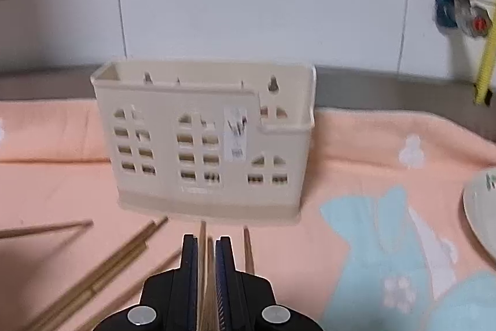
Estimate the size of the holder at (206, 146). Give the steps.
Physical size ≈ 18.8 cm
Opposite edges: (105, 140), (311, 145)
Size in the image = sqrt((311 - 105)^2 + (145 - 140)^2) = 206 px
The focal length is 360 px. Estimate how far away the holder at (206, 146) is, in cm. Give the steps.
Depth = focal length * physical size / size in the image = 360 * 18.8 / 206 = 32.9 cm
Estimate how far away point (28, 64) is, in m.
0.44
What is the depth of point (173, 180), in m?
0.33
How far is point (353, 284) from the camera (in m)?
0.27
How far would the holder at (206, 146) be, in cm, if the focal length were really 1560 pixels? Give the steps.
Depth = focal length * physical size / size in the image = 1560 * 18.8 / 206 = 142.4 cm
